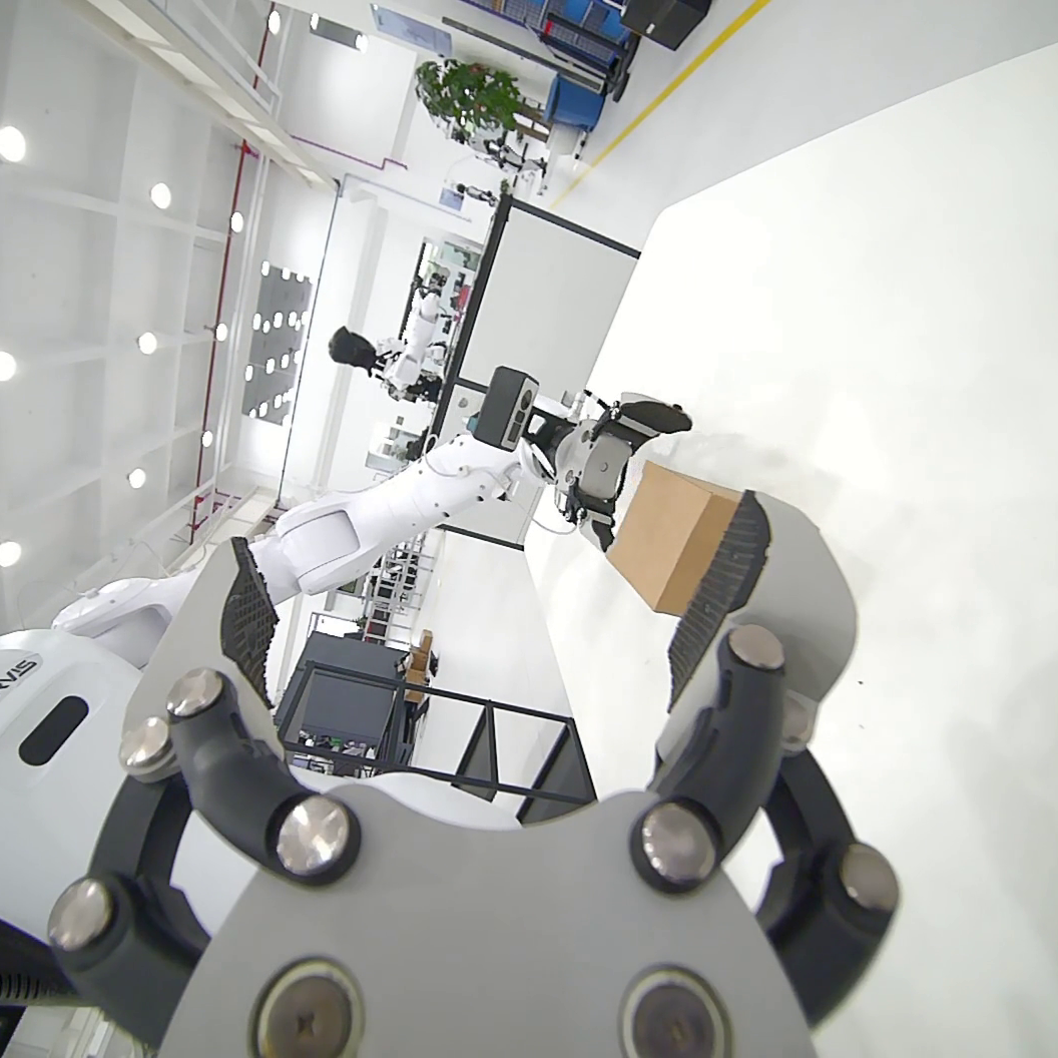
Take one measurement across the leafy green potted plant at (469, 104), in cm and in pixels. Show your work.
True span ≈ 68.0 cm
Edge pixels: (469, 63), (469, 139)
Apparent span = 139 - 63 = 76 px
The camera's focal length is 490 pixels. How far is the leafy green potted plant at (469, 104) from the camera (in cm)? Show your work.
Depth = focal length · true span / apparent span = 490 · 68.0 / 76 = 438.4 cm
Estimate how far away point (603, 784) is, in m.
0.432
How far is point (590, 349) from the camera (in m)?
1.037
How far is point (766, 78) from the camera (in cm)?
171.5
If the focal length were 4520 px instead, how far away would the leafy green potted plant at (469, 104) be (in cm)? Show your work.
Depth = focal length · true span / apparent span = 4520 · 68.0 / 76 = 4044.2 cm
